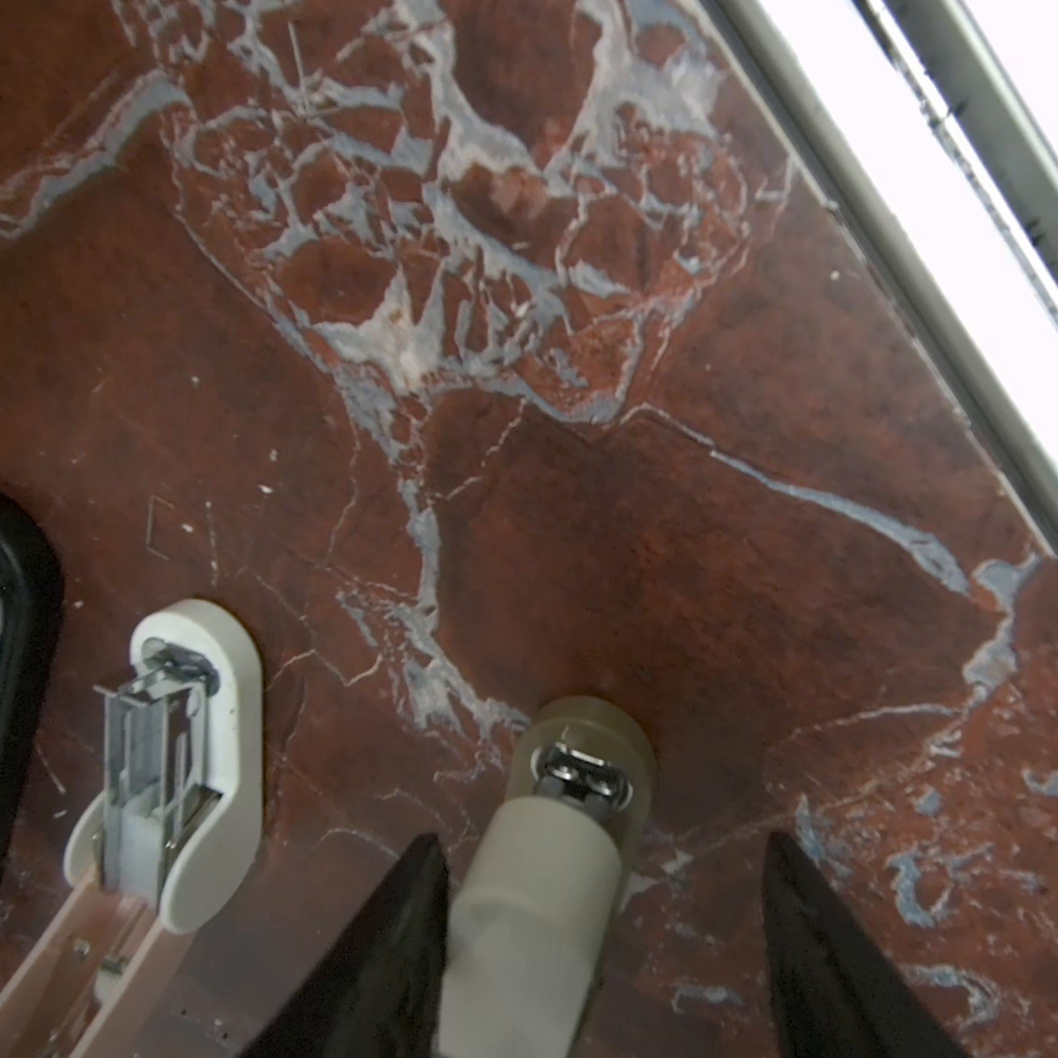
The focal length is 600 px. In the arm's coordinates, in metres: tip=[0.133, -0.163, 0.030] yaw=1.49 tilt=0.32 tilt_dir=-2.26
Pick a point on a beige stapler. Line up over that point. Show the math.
Beige stapler: at (568, 825)
Going straight down, the gripper lands at: (602, 869)
Gap right in the picture ≈ -0.004 m
Gap up in the picture ≈ 0.012 m
Picture right, in the arm's axes = (cos(yaw), sin(yaw)) = (cos(1.49), sin(1.49)) = (0.081, 0.997)
Picture up, in the arm's axes = (-sin(yaw), cos(yaw)) = (-0.997, 0.081)
Move = gap right · picture right + gap up · picture up = -0.004 · (0.081, 0.997) + 0.012 · (-0.997, 0.081) = (-0.012, -0.003) m
New position = tip + move = (0.133, -0.163) + (-0.012, -0.003) = (0.121, -0.166) m
Distance to move = √((-0.012)² + (-0.003)²) = 0.012 m
Lined up to begin with (within 0.02 m)? 0.012 < 0.02, so yes
